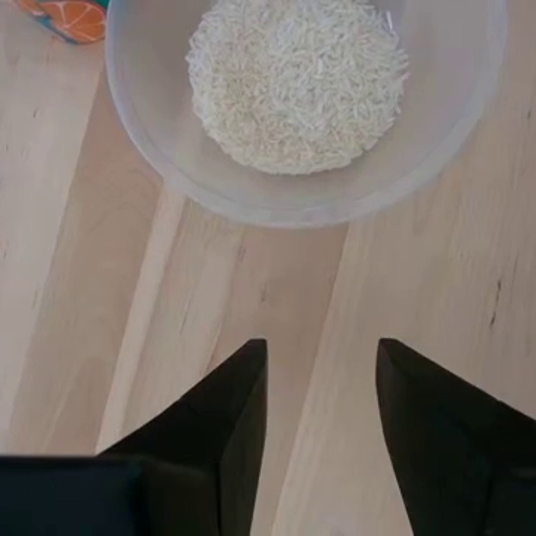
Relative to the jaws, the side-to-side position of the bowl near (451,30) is 0.063 m to the right.
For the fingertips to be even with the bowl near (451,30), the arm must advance 0.127 m.
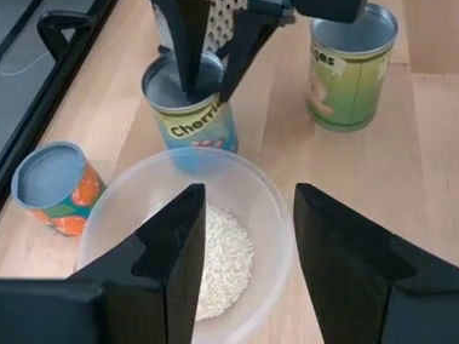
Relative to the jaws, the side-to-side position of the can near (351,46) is 0.100 m to the right.
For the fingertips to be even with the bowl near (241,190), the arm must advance 0.187 m.
